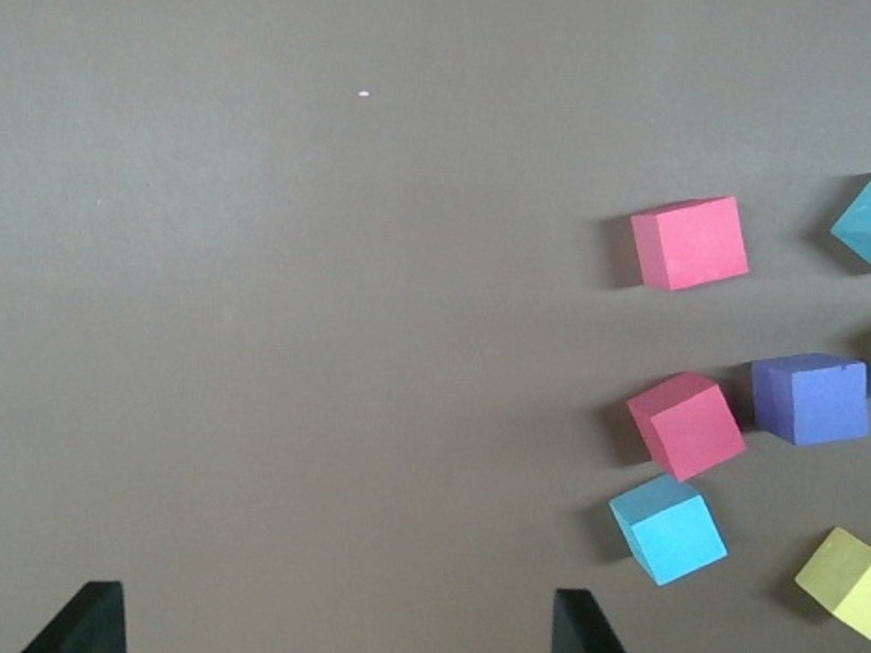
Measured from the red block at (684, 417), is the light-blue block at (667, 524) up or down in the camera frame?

Down.

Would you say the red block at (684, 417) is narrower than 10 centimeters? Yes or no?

Yes.

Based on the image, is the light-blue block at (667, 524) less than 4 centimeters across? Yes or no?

No.

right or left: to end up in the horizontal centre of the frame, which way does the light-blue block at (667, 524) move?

Left.

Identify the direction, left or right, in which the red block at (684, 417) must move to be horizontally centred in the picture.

Left.

